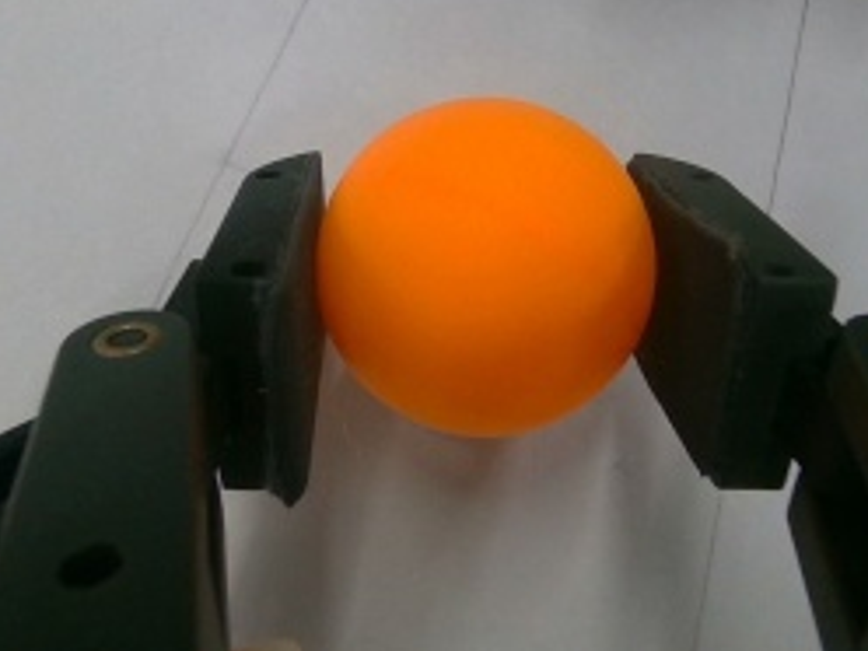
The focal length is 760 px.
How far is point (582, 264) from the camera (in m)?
0.07
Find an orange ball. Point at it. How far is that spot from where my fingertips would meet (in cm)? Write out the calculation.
Where the fingertips would meet: pixel (459, 251), depth ≈ 10.8 cm
Orange ball: pixel (484, 239), depth ≈ 7.0 cm
Forward = object depth - fingertip depth = 7.0 - 10.8 = -3.8 cm
Right of the fingertips ≈ 0.1 cm
Down from the fingertips ≈ 0.1 cm
Total distance = √(forward² + right² + down²) = √((-3.8)² + 0.1² + 0.1²) = 3.8 cm
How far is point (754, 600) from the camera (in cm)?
11.4
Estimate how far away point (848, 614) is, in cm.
6.2
